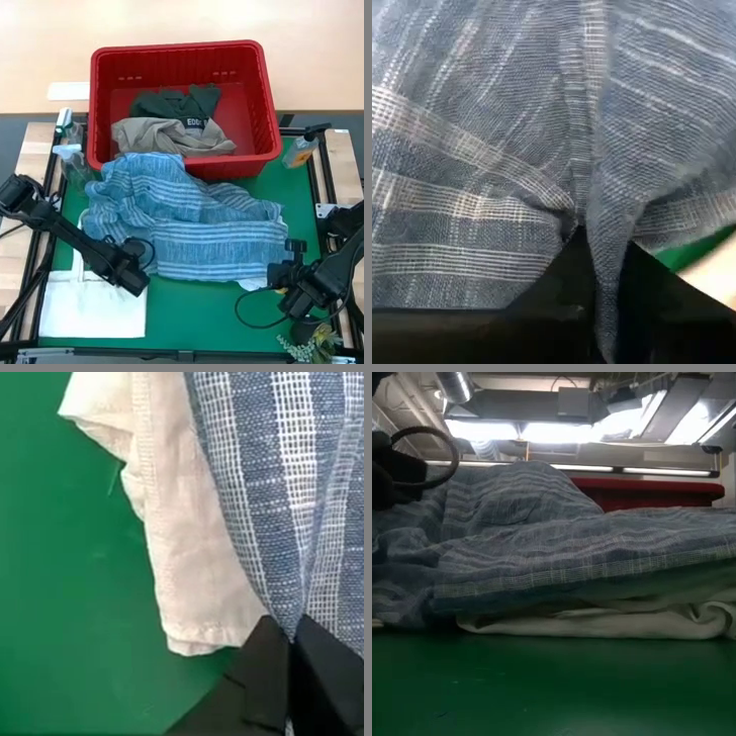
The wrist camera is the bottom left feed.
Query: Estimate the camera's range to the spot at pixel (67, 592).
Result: About 0.194 m from the camera.
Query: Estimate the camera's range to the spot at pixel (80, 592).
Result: About 0.195 m from the camera.
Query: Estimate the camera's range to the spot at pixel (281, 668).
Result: About 0.074 m from the camera.
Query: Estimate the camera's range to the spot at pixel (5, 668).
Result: About 0.197 m from the camera.
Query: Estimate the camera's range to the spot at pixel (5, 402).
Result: About 0.179 m from the camera.
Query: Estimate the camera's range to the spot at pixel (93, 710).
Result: About 0.205 m from the camera.
